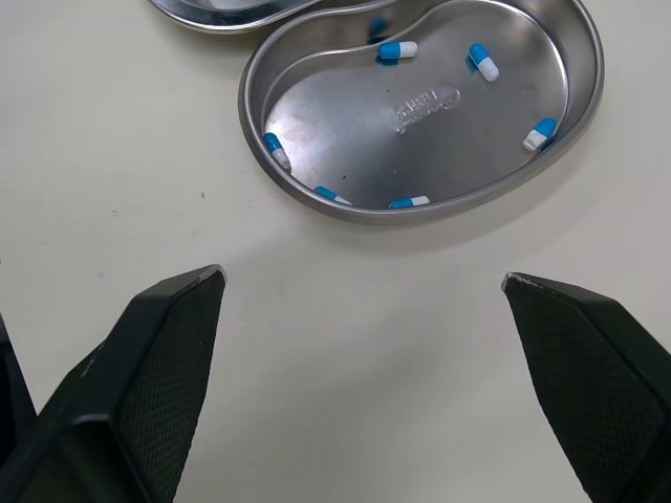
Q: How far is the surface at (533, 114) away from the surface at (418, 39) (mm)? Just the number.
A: 71
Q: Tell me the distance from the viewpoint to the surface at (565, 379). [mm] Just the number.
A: 76
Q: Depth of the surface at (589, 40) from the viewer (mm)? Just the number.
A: 197
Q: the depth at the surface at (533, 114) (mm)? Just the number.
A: 207
